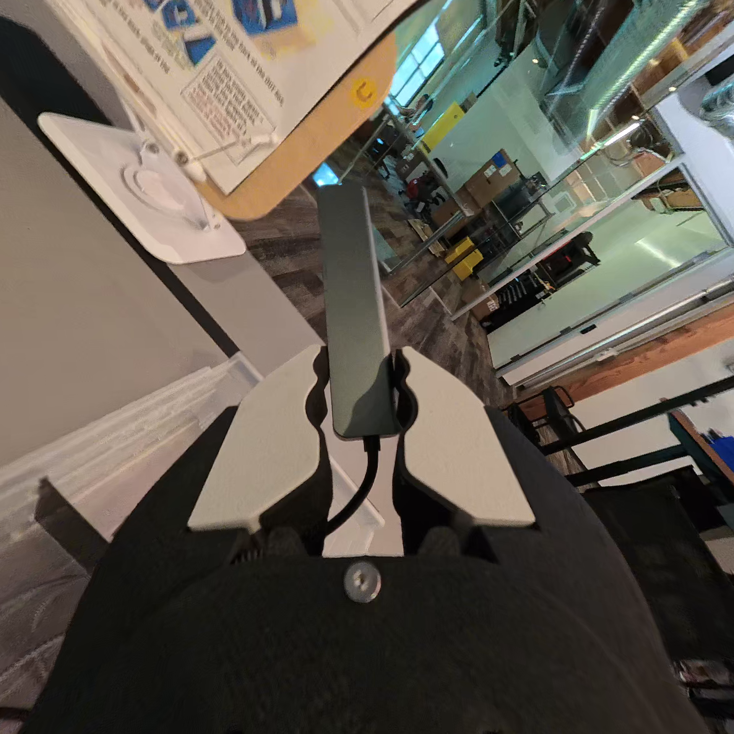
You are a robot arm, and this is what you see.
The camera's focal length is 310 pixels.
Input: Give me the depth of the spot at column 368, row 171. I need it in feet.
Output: Somewhere near 16 feet.
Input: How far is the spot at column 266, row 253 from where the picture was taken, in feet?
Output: Somewhere near 6 feet.
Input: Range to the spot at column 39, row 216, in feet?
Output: About 1 foot from the camera.
